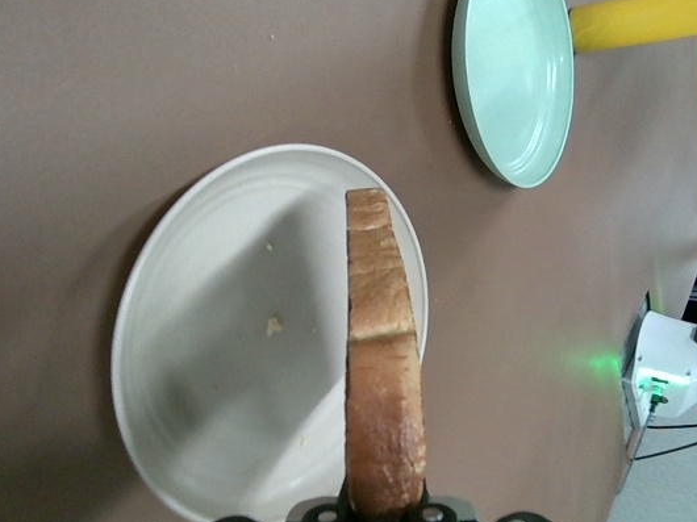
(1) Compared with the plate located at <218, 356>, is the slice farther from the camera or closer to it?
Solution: closer
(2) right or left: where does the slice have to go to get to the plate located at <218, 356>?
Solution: left
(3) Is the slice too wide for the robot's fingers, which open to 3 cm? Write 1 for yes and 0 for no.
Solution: 0
